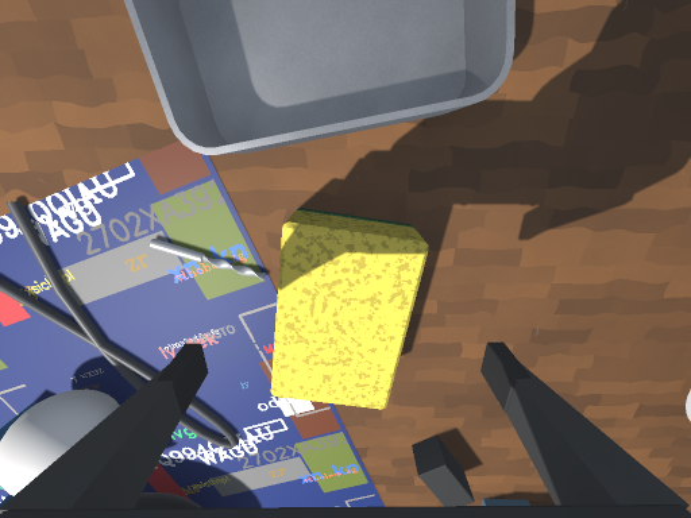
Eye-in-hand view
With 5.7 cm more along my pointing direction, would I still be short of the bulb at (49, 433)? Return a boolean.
False
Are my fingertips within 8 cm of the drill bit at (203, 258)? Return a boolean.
False
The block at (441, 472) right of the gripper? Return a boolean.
True
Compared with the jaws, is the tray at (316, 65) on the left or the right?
Left.
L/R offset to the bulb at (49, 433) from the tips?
Left 6.5 in.
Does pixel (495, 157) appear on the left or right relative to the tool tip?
Right.
